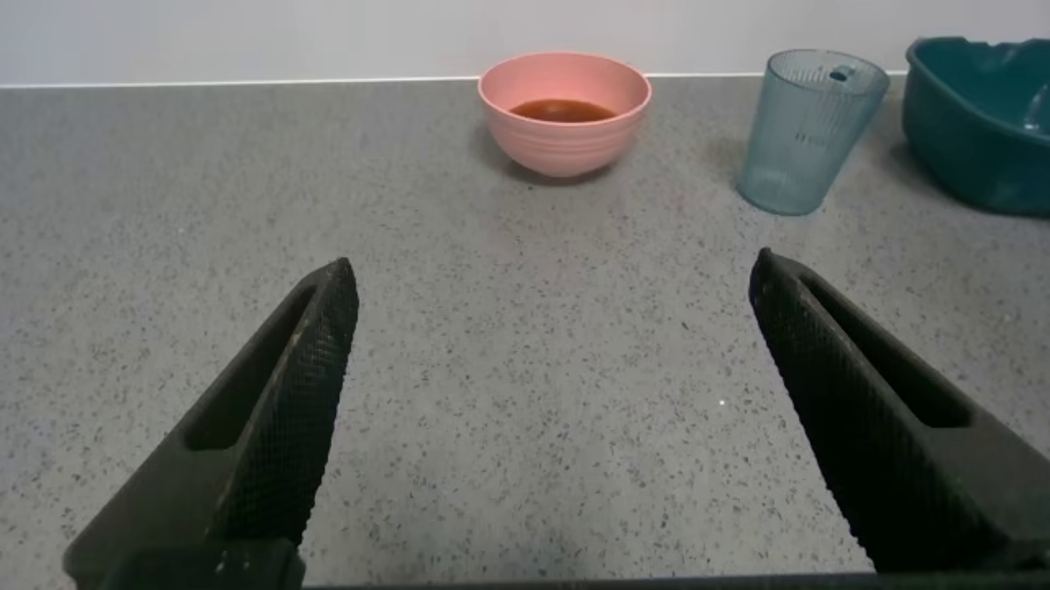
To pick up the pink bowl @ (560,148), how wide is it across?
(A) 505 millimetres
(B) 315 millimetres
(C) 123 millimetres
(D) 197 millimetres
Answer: C
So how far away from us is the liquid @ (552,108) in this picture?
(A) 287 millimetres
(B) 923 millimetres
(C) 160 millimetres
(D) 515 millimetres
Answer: D
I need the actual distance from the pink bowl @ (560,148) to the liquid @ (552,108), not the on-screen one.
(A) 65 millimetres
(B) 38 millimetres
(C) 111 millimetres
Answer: C
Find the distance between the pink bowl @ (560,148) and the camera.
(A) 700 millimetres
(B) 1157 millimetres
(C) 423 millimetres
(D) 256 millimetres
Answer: C
